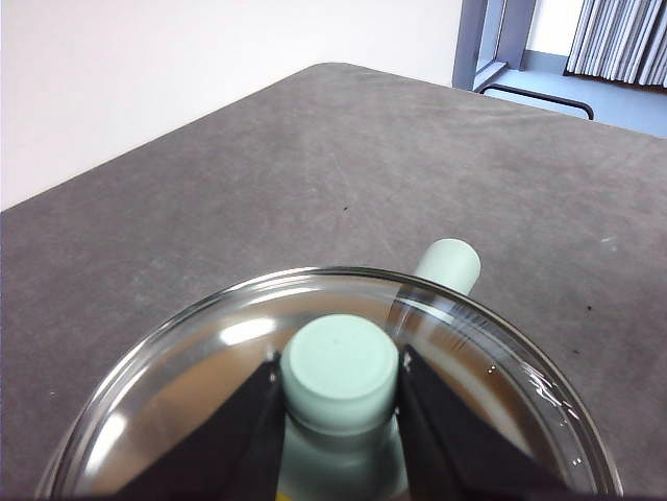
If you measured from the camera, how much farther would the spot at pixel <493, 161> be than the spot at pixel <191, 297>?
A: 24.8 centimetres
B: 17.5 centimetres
B
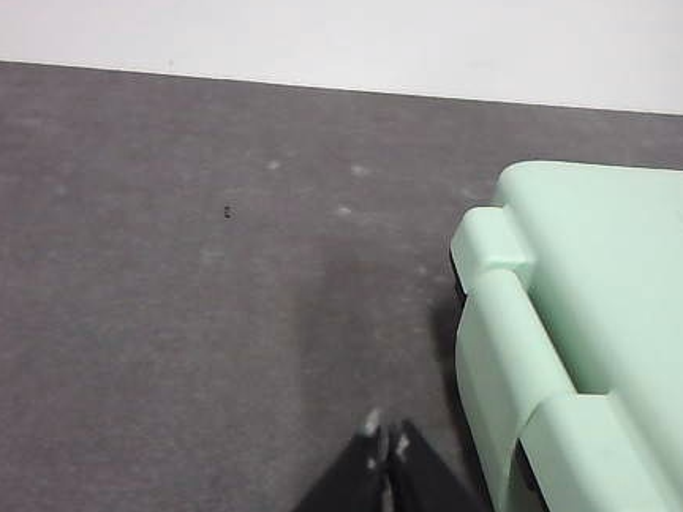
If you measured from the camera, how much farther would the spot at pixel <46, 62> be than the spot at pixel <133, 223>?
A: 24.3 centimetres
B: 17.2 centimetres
A
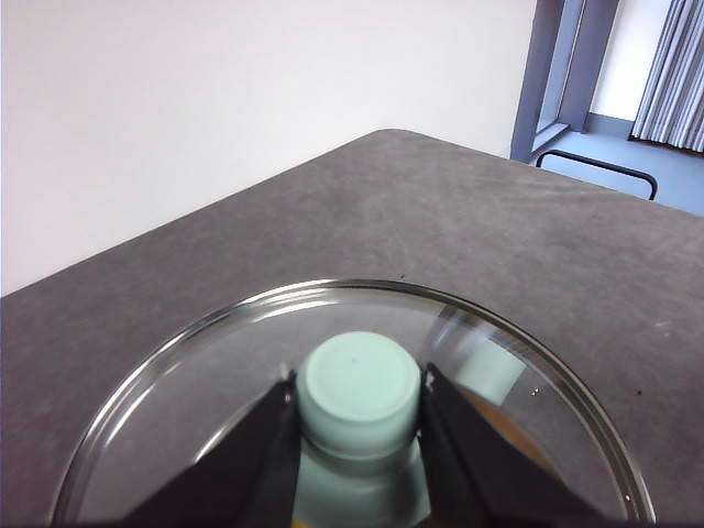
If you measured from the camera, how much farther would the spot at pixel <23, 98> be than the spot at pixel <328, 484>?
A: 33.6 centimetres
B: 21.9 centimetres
A
